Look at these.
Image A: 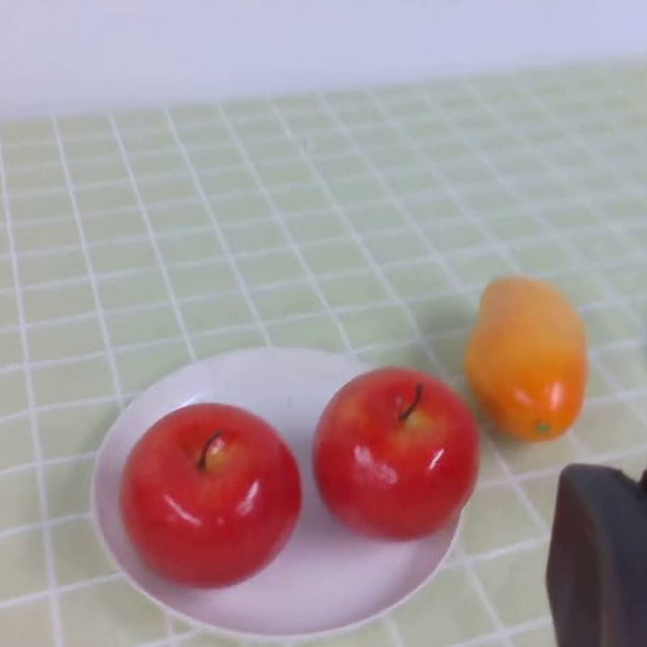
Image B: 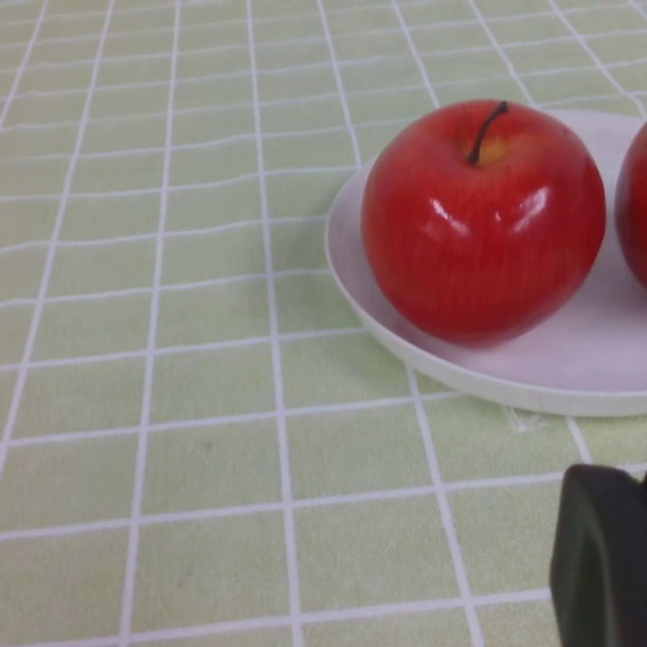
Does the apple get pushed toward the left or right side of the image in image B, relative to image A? Right
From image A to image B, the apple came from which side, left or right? Left
